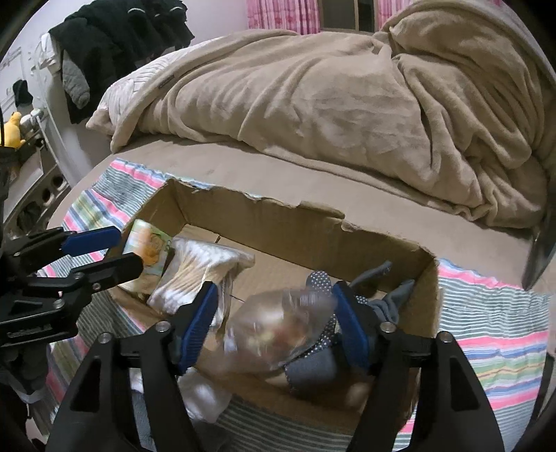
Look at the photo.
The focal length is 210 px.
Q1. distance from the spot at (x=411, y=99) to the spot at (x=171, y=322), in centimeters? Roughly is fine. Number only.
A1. 37

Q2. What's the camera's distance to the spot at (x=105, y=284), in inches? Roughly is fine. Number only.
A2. 4

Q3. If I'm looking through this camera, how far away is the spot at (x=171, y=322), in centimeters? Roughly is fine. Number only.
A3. 8

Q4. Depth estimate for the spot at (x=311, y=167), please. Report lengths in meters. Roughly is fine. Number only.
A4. 0.34

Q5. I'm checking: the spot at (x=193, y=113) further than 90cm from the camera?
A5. no

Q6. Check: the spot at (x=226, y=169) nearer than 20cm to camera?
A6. no

